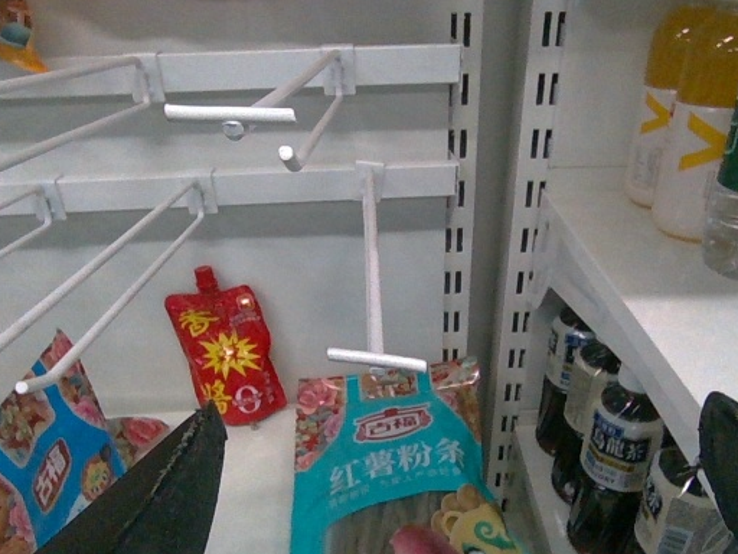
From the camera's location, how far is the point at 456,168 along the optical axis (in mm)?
514

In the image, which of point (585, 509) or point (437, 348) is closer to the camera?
point (585, 509)

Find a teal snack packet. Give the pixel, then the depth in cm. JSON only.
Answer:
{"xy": [402, 518], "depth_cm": 45.2}

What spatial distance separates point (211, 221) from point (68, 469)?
0.25m

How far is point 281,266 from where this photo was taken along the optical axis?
1.905ft

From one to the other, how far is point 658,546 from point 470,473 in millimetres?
155

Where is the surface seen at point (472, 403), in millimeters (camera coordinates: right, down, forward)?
(107, 132, 592)

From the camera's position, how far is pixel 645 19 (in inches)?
18.94

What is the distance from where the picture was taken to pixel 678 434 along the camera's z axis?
0.29 meters

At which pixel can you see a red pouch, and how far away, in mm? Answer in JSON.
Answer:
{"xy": [224, 361], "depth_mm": 606}

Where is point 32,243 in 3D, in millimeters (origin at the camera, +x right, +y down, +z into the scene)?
(-311, -31, 557)

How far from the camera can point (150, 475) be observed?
80 millimetres

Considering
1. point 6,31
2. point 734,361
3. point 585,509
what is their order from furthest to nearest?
1. point 585,509
2. point 6,31
3. point 734,361

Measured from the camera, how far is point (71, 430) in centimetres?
38.7

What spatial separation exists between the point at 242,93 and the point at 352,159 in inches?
4.24

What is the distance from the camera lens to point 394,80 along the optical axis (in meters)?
0.48

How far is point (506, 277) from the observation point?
60.1 cm

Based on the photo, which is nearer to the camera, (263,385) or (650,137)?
(650,137)

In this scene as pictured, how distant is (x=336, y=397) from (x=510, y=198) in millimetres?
277
